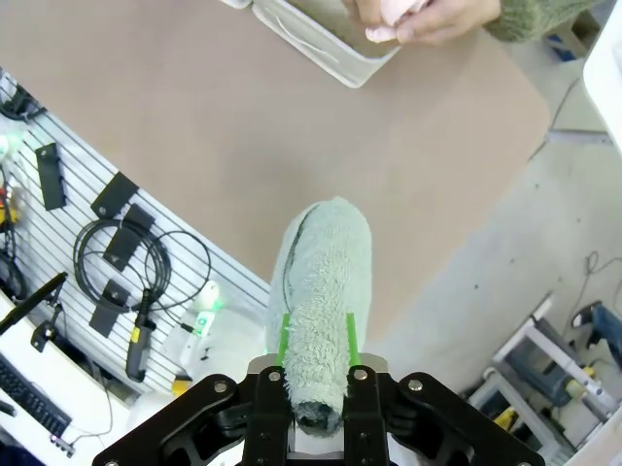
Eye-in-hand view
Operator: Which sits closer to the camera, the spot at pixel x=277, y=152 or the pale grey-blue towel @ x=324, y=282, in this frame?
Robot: The pale grey-blue towel @ x=324, y=282.
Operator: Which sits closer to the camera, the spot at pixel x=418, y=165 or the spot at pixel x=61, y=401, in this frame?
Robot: The spot at pixel x=418, y=165.
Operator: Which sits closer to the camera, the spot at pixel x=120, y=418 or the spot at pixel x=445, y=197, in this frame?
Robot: The spot at pixel x=445, y=197.
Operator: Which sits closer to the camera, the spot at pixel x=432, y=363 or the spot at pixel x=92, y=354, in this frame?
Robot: The spot at pixel x=92, y=354.
